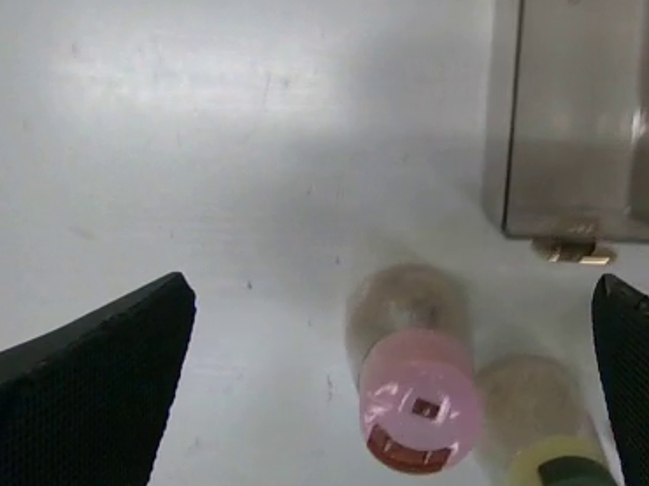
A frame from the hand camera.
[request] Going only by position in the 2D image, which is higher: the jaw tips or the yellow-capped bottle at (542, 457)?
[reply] the jaw tips
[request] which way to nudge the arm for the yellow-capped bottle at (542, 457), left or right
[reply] right
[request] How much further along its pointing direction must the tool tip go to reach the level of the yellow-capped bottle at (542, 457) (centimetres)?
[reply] 1.8cm
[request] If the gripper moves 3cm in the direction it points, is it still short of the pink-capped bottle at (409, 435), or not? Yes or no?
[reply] no
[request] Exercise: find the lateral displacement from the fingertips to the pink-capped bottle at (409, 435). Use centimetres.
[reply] right: 0.4cm
